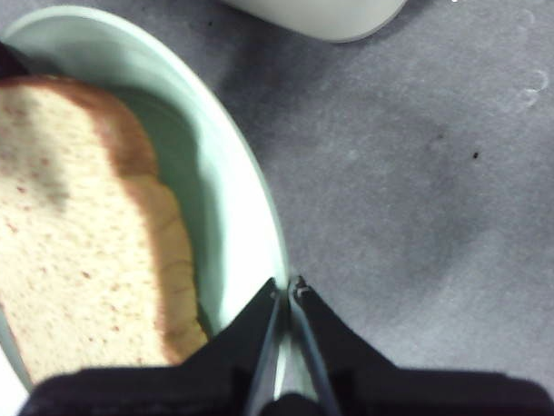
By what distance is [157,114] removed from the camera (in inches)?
6.65

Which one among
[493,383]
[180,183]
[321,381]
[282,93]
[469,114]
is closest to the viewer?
[493,383]

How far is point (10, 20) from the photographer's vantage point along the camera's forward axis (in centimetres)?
40.9

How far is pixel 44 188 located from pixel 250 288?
95 millimetres

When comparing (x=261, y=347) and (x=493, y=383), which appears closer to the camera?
(x=493, y=383)

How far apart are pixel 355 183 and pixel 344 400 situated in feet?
0.74

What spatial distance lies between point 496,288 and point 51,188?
24.5cm

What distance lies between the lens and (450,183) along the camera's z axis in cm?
26.1

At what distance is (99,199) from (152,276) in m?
0.04

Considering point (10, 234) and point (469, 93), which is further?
point (469, 93)

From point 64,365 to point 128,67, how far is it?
0.469 ft

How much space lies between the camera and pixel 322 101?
293mm

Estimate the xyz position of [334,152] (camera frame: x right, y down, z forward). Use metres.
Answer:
(0.041, -0.039, 0.288)

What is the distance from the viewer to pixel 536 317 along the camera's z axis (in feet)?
0.78

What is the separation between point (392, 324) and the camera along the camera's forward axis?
266 mm

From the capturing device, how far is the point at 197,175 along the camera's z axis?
0.17 meters

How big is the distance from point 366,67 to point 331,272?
14.4 cm

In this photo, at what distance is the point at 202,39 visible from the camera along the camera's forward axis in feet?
1.09

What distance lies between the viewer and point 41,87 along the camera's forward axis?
161 millimetres

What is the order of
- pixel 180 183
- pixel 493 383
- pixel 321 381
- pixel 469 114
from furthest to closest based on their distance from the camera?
1. pixel 469 114
2. pixel 180 183
3. pixel 321 381
4. pixel 493 383

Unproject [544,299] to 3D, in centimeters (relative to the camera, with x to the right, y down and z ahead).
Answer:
(15.7, 5.4, 23.8)

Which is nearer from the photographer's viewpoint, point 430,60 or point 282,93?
point 430,60

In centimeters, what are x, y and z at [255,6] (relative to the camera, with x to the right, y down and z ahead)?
(-1.6, -14.8, 30.3)
